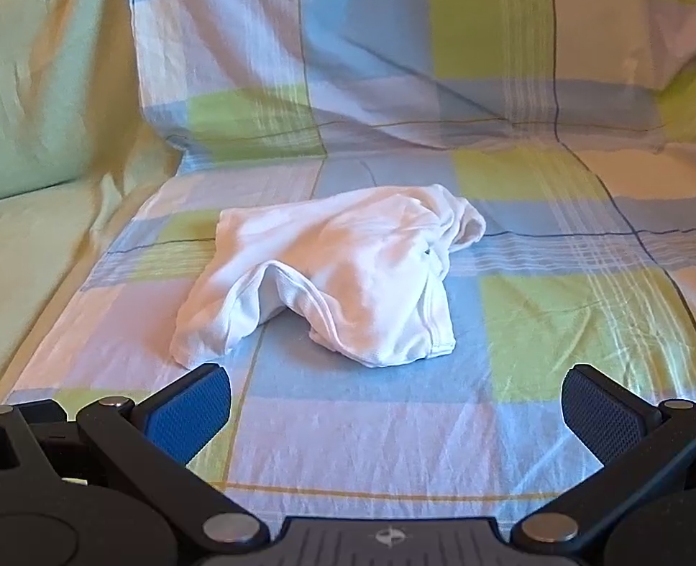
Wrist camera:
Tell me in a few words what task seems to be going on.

Picking up or folding a garment

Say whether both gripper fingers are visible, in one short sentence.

Yes, both gripper fingers are visible.

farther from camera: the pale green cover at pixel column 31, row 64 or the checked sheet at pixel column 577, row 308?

The pale green cover

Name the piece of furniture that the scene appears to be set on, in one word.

Sofa

